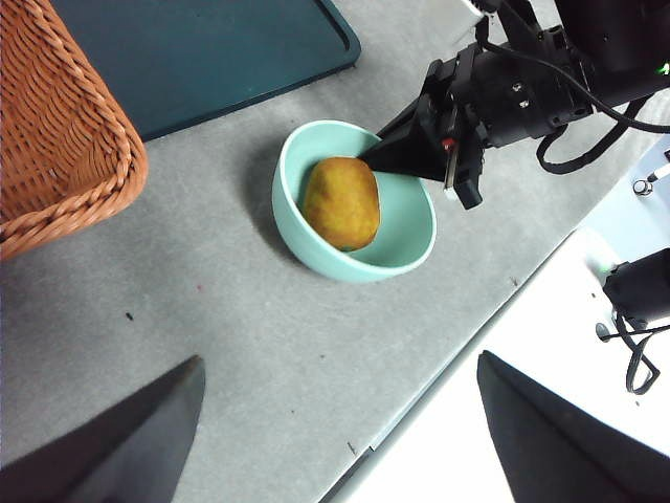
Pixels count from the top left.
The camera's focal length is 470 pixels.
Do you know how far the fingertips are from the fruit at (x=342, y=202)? 204 mm
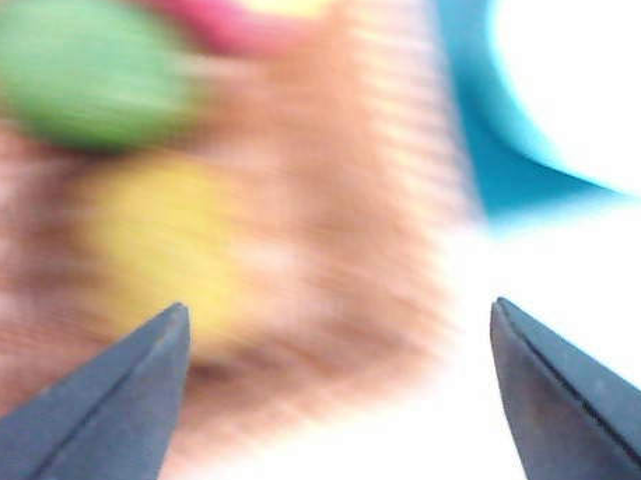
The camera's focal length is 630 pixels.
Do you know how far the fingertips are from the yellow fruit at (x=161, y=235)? 109 mm
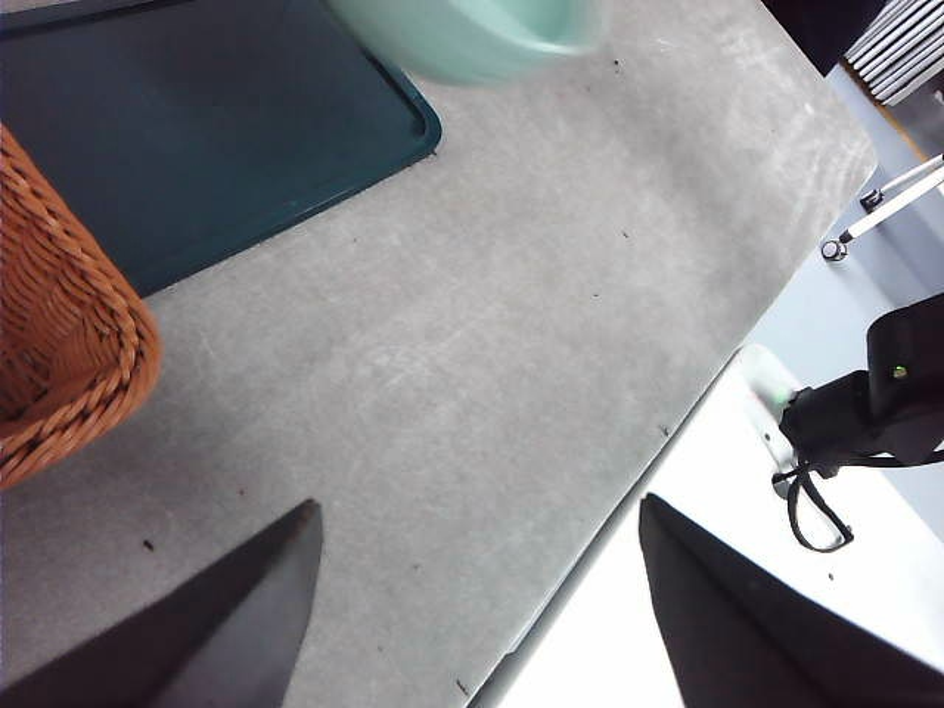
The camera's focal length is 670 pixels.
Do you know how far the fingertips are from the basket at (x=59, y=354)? 229 mm
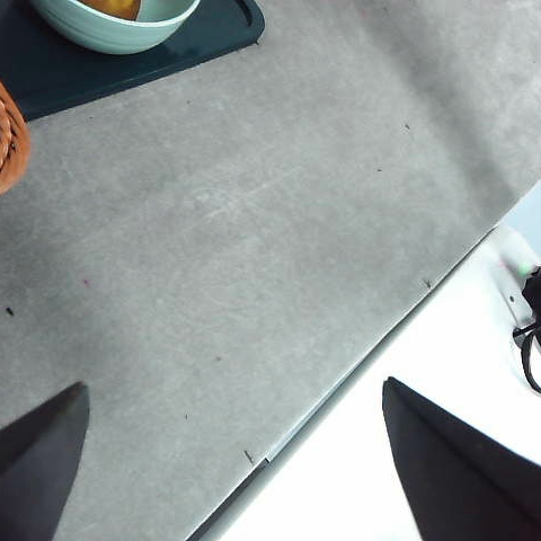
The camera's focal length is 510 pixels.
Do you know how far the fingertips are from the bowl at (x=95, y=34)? 270 mm
